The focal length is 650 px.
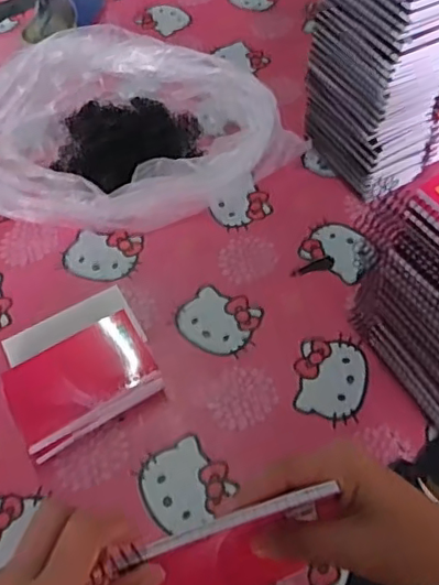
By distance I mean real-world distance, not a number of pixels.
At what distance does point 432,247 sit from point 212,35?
0.64 meters

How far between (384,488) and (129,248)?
0.46m

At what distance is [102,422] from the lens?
0.65 metres

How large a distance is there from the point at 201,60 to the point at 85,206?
0.25m

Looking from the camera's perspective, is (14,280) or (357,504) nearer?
(357,504)

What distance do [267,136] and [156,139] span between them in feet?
0.48

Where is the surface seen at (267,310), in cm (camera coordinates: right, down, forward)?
(5.4, 1.6, 72.6)

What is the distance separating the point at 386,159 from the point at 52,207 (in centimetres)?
39.9

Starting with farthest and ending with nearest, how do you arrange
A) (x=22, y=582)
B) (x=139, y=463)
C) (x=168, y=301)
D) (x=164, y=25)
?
(x=164, y=25) > (x=168, y=301) > (x=139, y=463) > (x=22, y=582)

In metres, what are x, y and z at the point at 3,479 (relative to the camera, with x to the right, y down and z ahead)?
(-0.198, 0.168, 0.649)

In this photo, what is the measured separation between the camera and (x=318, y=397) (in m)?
0.67

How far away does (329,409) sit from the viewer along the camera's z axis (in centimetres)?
66.6

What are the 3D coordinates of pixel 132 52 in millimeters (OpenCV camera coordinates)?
(-112, -308, 803)

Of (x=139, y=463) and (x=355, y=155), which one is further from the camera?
(x=355, y=155)

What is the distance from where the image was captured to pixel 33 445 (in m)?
0.63

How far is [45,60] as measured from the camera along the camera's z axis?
0.79 metres

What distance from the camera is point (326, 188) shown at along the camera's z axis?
0.81 meters

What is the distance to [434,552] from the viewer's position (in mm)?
394

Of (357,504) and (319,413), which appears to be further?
(319,413)

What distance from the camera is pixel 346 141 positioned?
2.507 feet

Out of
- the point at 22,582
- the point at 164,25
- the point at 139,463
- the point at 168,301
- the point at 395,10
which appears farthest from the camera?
the point at 164,25

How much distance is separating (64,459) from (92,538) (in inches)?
11.80

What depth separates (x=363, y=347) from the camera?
697 millimetres
